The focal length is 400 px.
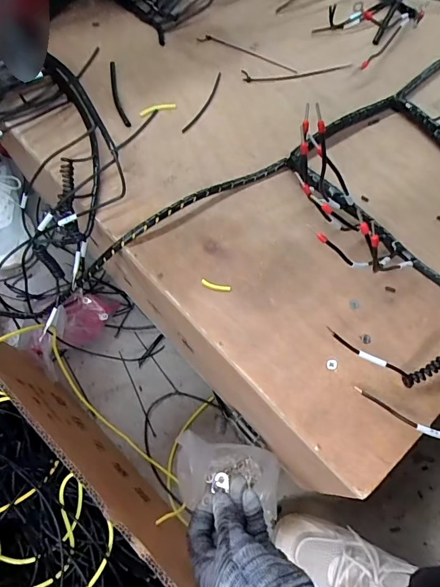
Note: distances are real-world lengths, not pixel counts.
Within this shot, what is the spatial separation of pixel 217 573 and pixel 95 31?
60.6 centimetres

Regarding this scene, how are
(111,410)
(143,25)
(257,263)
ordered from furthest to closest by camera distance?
(111,410) > (143,25) > (257,263)

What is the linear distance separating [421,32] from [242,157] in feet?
0.927

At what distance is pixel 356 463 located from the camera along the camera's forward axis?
294 mm

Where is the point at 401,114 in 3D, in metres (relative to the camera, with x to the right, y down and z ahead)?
(0.191, -0.188, 0.425)

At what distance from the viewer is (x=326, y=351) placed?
0.330 m

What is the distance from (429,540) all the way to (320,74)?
60.0 centimetres

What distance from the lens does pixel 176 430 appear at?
59.5 cm

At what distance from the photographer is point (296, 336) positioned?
1.105ft

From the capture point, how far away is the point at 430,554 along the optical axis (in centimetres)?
51.4

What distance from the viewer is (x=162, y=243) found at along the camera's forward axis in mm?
374

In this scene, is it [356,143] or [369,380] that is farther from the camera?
[356,143]

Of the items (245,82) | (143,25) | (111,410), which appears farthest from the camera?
(111,410)

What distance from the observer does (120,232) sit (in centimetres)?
38.3

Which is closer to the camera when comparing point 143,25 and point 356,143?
point 356,143

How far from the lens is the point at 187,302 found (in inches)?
13.90

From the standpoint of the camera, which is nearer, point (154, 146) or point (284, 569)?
point (284, 569)

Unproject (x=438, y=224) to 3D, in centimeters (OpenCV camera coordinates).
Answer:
(20.4, -6.4, 37.6)

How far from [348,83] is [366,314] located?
0.281 meters

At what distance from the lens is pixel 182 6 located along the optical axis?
0.523 meters

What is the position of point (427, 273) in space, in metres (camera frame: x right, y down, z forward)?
(0.175, -0.017, 0.338)

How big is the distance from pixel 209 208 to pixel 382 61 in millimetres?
285

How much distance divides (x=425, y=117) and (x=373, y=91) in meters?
0.071
